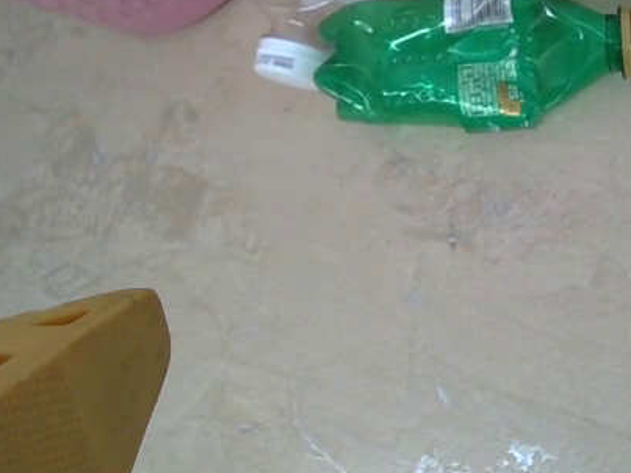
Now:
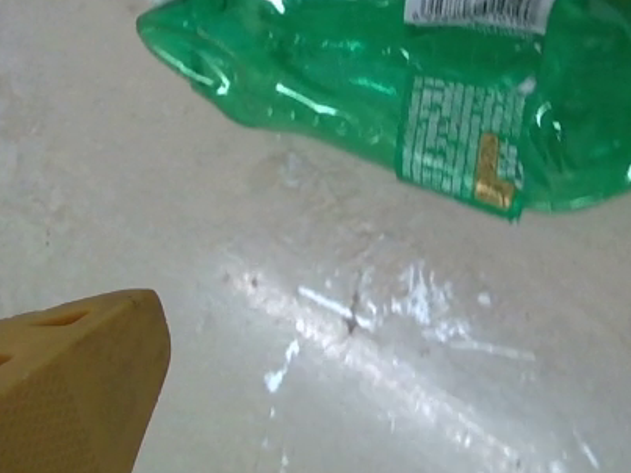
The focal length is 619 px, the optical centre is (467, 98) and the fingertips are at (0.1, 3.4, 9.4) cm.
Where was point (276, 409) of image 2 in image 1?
[415, 318]
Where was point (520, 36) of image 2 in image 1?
[502, 27]
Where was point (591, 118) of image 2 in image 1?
[547, 56]
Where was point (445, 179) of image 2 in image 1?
[483, 107]
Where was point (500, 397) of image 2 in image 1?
[550, 250]
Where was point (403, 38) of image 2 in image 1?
[447, 45]
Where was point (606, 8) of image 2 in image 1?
out of view
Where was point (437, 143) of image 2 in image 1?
[475, 90]
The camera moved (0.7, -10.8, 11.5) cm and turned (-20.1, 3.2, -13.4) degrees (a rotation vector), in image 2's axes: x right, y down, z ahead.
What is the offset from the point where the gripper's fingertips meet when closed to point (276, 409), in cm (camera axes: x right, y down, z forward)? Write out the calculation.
In image 1: (415, 318)
Lens distortion: small
Without the rotation = (415, 318) rotated by (20.1, -3.2, 13.4) degrees = (361, 74)
Shift in y = 74 - 409 = -335 px
Pixels from centre = 74 - 98 = -24 px
Depth = (focal length * move down - pixels from centre * move ahead) / shift = (619 * (-10.8) - (-24) * 11.5) / (-335) = (-6685.2 - (-276)) / (-335) = -6409.2 / (-335) = 19.1 cm
Right of the camera = (x - centre x) * depth / focal length = (276 - 467) * 19.1 / 619 = -5.9 cm
Down from the camera = (y - centre y) * depth / focal length = (409 - 98) * 19.1 / 619 = 9.6 cm
Offset = (right, down, depth) - fingertips = (-5.9, 9.6, 19.1) - (0.1, 3.4, 9.4) = (-6.0, 6.2, 9.7) cm
Would closing now pinch that exact spot? no
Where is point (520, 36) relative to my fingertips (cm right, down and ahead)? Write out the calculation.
In image 1: (502, 27)
Lens distortion: small
Without the rotation = (502, 27) rotated by (20.1, -3.2, 13.4) degrees = (514, -202)
Shift in y = -202 - 36 = -238 px
Pixels from centre = -202 - 98 = -300 px
Depth = (focal length * move down - pixels from centre * move ahead) / shift = (619 * (-10.8) - (-300) * 11.5) / (-238) = (-6685.2 - (-3450)) / (-238) = -3235.2 / (-238) = 13.6 cm
Right of the camera = (x - centre x) * depth / focal length = (520 - 467) * 13.6 / 619 = 1.2 cm
Down from the camera = (y - centre y) * depth / focal length = (36 - 98) * 13.6 / 619 = -1.4 cm
Offset = (right, down, depth) - fingertips = (1.2, -1.4, 13.6) - (0.1, 3.4, 9.4) = (1.1, -4.8, 4.2) cm
Would closing now pinch that exact spot? no
